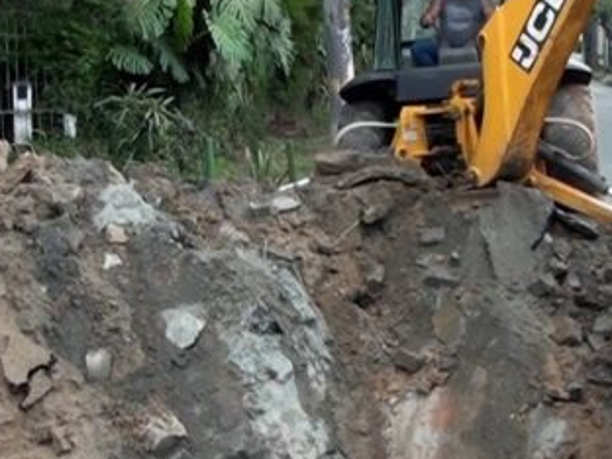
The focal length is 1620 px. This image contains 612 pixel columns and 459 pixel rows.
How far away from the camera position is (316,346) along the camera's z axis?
10205 millimetres

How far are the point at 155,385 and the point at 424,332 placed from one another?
6.73ft

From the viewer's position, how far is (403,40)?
12.9 m

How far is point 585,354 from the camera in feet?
33.7

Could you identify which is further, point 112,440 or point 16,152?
point 16,152

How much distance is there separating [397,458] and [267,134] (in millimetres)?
11236

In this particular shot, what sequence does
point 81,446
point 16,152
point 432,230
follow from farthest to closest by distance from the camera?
point 16,152 → point 432,230 → point 81,446

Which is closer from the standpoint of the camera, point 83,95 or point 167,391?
point 167,391

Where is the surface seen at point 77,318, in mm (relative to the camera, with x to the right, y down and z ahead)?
(-1357, 530, 9575)

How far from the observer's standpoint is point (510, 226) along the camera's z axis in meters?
10.9

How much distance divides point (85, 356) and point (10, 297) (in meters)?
0.57

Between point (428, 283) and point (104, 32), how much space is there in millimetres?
7859

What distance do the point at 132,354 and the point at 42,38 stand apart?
8.78m

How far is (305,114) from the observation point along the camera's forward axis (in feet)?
76.6

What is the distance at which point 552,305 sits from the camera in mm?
10557

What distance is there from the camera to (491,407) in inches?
398

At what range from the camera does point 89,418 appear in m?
8.98

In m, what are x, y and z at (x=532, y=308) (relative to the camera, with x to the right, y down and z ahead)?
(1.45, 0.51, 10.50)

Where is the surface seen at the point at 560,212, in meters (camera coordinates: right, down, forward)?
(1.74, -0.12, 11.19)

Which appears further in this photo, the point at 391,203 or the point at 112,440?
the point at 391,203

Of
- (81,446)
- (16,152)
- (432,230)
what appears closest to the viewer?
(81,446)

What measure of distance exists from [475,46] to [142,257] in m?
3.41

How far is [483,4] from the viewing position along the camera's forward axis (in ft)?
40.1
